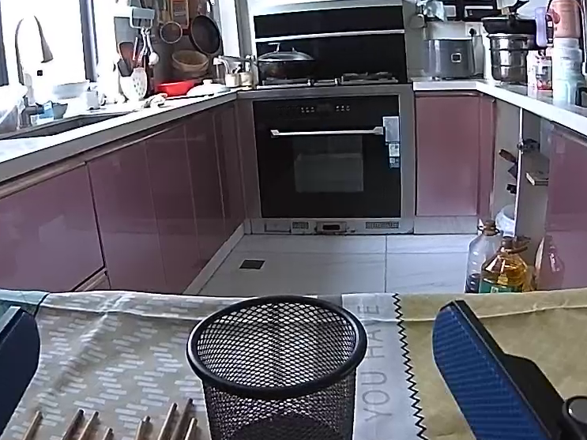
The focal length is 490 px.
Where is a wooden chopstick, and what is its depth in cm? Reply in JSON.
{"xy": [69, 433], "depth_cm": 28.5}
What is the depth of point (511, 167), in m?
1.774
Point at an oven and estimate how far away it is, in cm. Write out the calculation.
Pixel: (333, 155)
Edge pixels: (254, 159), (413, 159)
Apparent size = 413 − 254 = 159 px
Actual size ≈ 81.8 cm
Depth = focal length × actual size ÷ apparent size = 490 × 81.8 ÷ 159 = 252.1 cm
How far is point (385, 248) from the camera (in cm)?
227.5
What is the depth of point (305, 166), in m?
2.492
